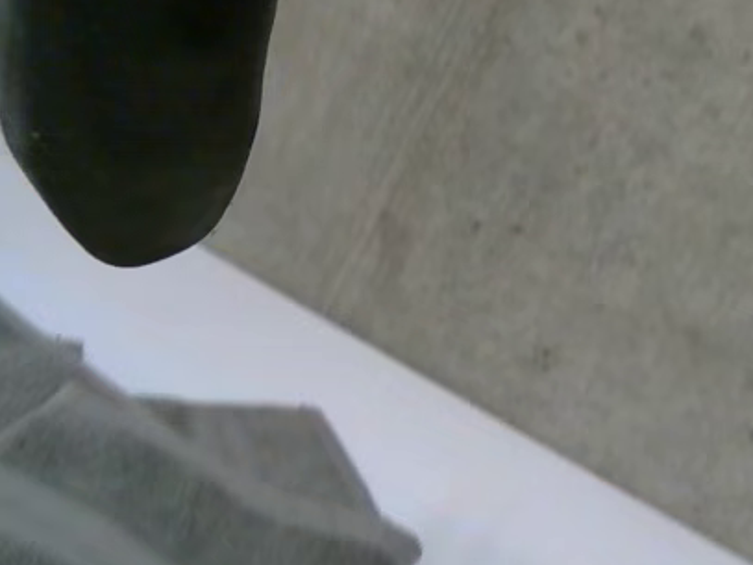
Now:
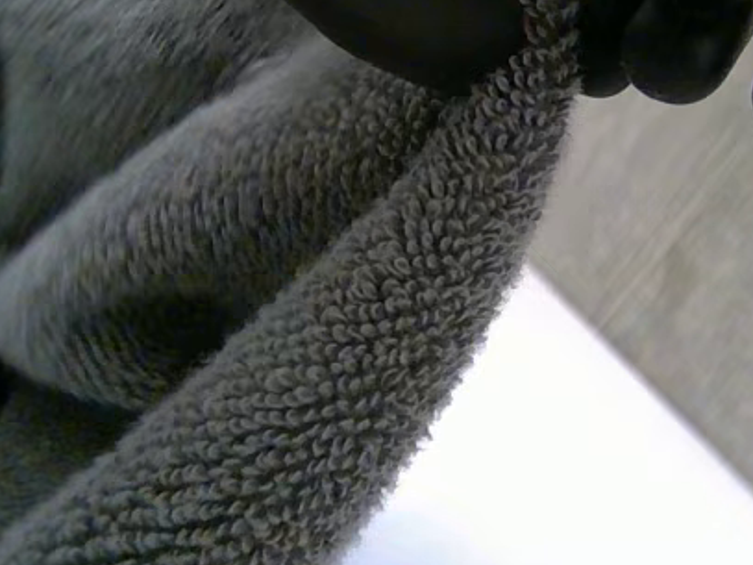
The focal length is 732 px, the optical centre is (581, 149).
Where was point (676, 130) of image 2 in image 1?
[364, 94]
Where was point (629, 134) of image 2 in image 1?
[319, 104]
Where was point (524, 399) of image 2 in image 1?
[241, 397]
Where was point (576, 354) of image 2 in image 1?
[301, 342]
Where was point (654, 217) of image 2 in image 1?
[357, 188]
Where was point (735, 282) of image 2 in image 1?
[448, 232]
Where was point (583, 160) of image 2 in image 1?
[274, 145]
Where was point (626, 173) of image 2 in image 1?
[321, 149]
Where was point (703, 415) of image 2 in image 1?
[444, 367]
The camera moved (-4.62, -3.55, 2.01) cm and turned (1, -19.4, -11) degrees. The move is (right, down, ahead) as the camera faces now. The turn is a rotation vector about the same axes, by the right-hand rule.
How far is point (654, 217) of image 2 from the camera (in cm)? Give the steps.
Same point in image 1: (357, 188)
Lens distortion: small
Without the rotation = (357, 188) rotated by (-1, 19.4, 11) degrees = (606, 181)
Disparity in x = 606 - 654 = -48 px
Pixels from centre = 606 - 581 = 25 px
Depth = (focal length · move right - pixels from centre · move ahead) / disparity = (732 · (-4.62) - 25 · 2.01) / (-48) = (-3381.84 - 50.25) / (-48) = -3432.09 / (-48) = 71.5 cm
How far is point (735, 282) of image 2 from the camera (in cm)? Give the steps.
Same point in image 1: (448, 232)
Lens distortion: small
Without the rotation = (448, 232) rotated by (-1, 19.4, 11) degrees = (682, 241)
Disparity in x = 682 - 735 = -53 px
Pixels from centre = 682 - 581 = 101 px
Depth = (focal length · move right - pixels from centre · move ahead) / disparity = (732 · (-4.62) - 101 · 2.01) / (-53) = (-3381.84 - 203.01) / (-53) = -3584.85 / (-53) = 67.6 cm
